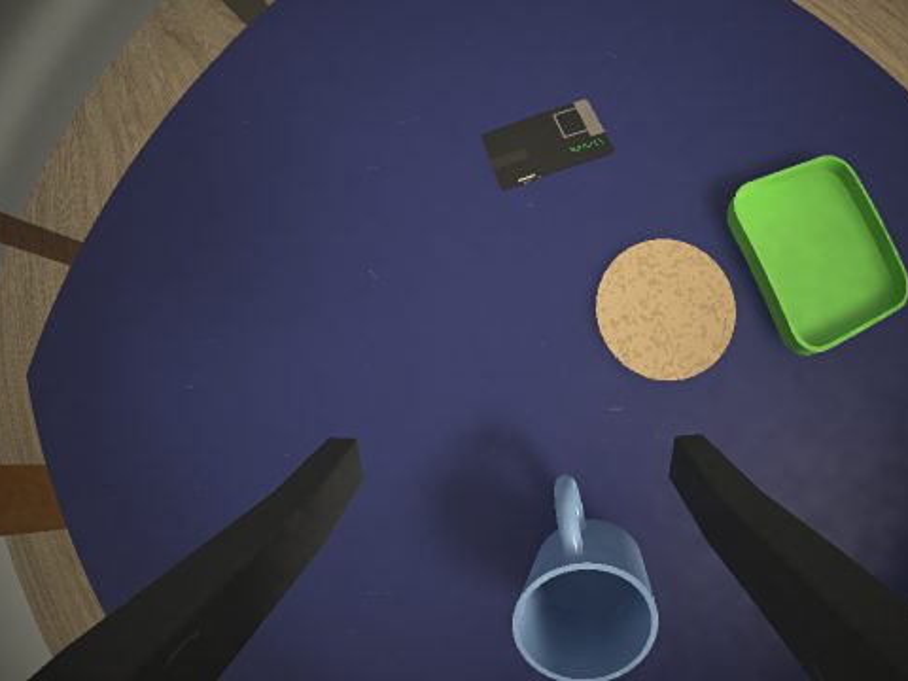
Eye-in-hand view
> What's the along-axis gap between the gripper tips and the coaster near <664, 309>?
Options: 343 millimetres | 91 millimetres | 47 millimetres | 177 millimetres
177 millimetres
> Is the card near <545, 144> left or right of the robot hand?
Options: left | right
right
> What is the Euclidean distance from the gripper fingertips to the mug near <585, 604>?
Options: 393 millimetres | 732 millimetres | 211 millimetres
211 millimetres
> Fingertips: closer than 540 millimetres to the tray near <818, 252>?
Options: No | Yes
Yes
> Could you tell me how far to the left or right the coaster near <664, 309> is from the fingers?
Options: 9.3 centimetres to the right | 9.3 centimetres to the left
9.3 centimetres to the right
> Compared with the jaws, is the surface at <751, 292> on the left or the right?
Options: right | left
right
